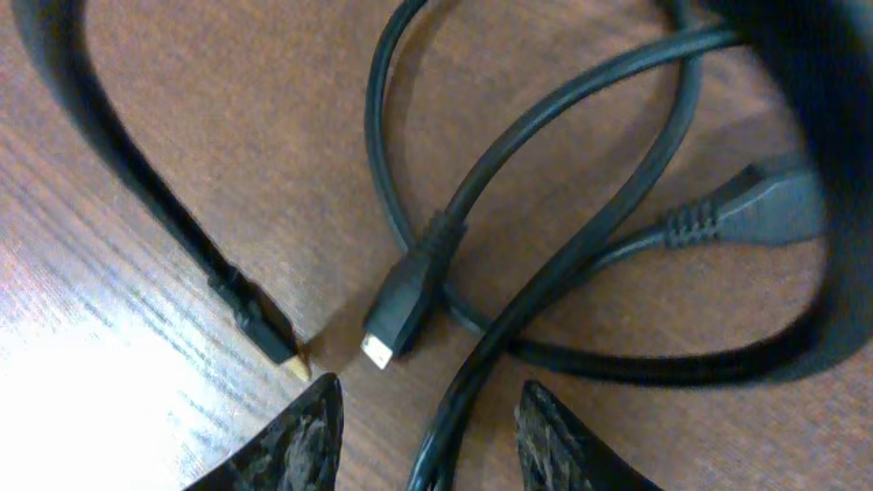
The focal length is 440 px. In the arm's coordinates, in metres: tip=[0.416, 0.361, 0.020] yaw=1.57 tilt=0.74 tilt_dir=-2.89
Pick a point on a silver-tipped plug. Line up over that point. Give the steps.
Silver-tipped plug: at (396, 325)
Going straight down, the gripper lands at: (452, 400)
Error right in the picture ≈ -0.013 m
Error up in the picture ≈ 0.019 m
Picture right, in the arm's axes = (cos(yaw), sin(yaw)) = (cos(1.57), sin(1.57)) = (0.001, 1.000)
Picture up, in the arm's axes = (-sin(yaw), cos(yaw)) = (-1.000, 0.001)
Move = error right × picture right + error up × picture up = -0.013 × (0.001, 1.000) + 0.019 × (-1.000, 0.001) = (-0.019, -0.013) m
Goal = tip + move = (0.416, 0.361) + (-0.019, -0.013) = (0.397, 0.348) m
Length of the move = √((-0.019)² + (-0.013)²) = 0.023 m
Already lined up (within 0.02 m)? 0.023 ≥ 0.02, so no
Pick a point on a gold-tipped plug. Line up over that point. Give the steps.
Gold-tipped plug: at (266, 329)
Going straight down, the gripper lands at: (452, 400)
Error right in the picture ≈ -0.047 m
Error up in the picture ≈ 0.018 m
Picture right, in the arm's axes = (cos(yaw), sin(yaw)) = (cos(1.57), sin(1.57)) = (0.001, 1.000)
Picture up, in the arm's axes = (-sin(yaw), cos(yaw)) = (-1.000, 0.001)
Move = error right × picture right + error up × picture up = -0.047 × (0.001, 1.000) + 0.018 × (-1.000, 0.001) = (-0.018, -0.047) m
Goal = tip + move = (0.416, 0.361) + (-0.018, -0.047) = (0.398, 0.314) m
Length of the move = √((-0.018)² + (-0.047)²) = 0.050 m
Already lined up (within 0.02 m)? 0.050 ≥ 0.02, so no
